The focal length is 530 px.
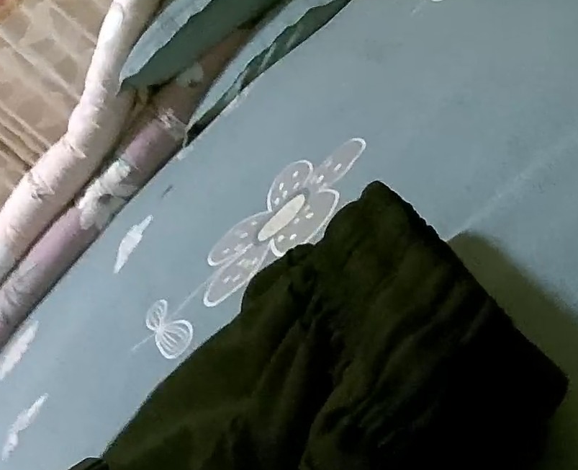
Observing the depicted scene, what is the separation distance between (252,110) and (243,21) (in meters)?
0.33

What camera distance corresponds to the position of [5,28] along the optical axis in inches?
85.42

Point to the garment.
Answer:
(374, 352)

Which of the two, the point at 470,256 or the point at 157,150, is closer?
the point at 470,256

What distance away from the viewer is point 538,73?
0.26 meters

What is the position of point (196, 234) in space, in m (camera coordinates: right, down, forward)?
(-0.088, -0.001, 0.511)

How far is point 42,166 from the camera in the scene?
3.516 feet

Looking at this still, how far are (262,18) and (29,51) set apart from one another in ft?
5.84

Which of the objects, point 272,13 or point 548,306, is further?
point 272,13

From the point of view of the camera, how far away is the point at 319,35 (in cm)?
82.9

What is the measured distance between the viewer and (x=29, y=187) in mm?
1077

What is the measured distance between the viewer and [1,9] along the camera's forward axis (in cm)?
212.7

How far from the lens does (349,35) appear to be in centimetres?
66.7

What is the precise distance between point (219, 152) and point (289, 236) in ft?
1.23

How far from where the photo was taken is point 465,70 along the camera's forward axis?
32.9 centimetres

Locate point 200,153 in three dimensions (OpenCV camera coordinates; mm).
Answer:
(-131, -124, 790)

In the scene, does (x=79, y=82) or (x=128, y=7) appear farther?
(x=79, y=82)

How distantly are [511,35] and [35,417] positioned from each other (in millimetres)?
572
